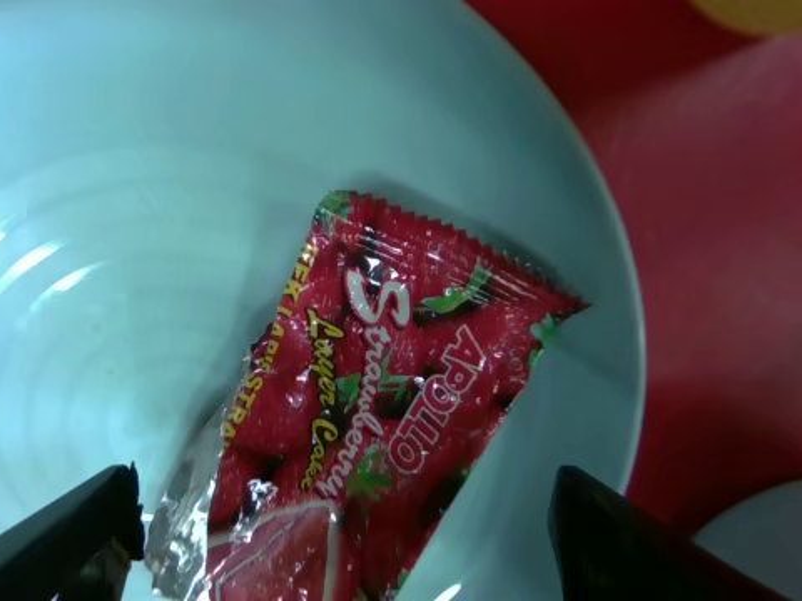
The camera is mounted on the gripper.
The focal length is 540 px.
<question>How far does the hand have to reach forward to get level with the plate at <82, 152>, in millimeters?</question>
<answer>28</answer>
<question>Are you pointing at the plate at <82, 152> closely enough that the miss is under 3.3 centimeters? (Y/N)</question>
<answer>N</answer>
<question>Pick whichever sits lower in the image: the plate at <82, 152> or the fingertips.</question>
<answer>the fingertips</answer>
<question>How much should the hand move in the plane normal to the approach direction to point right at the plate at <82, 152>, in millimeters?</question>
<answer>left 47 / up 54</answer>
